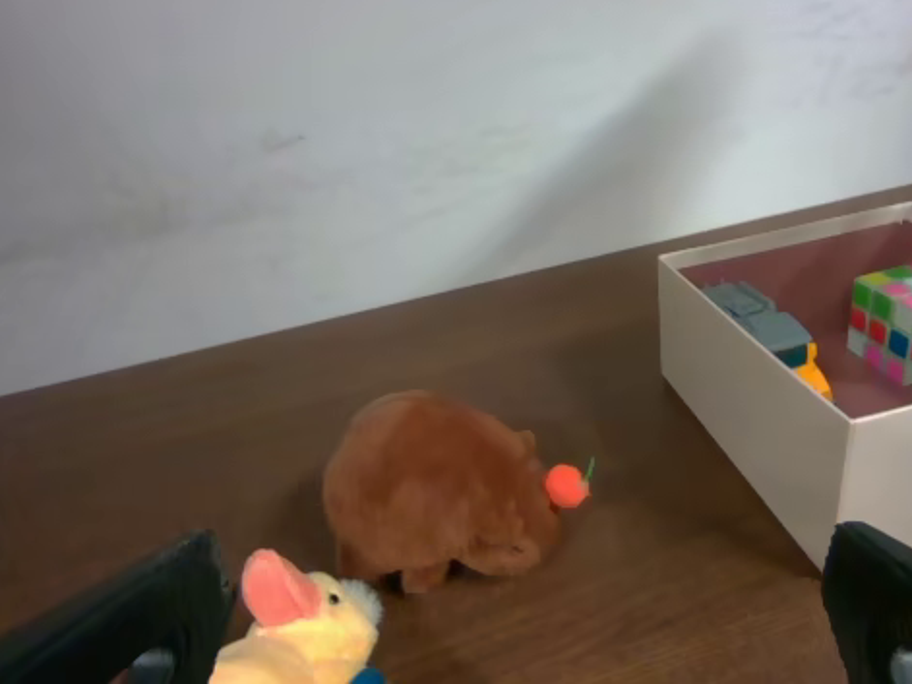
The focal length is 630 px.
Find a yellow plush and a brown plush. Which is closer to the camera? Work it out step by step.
Yellow plush: pixel (299, 617), depth ~ 24.7 cm
Brown plush: pixel (438, 485), depth ~ 28.3 cm
Compare the depths: 24.7 < 28.3
Answer: yellow plush
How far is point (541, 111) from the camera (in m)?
0.58
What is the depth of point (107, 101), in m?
0.48
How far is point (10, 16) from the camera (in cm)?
44.8
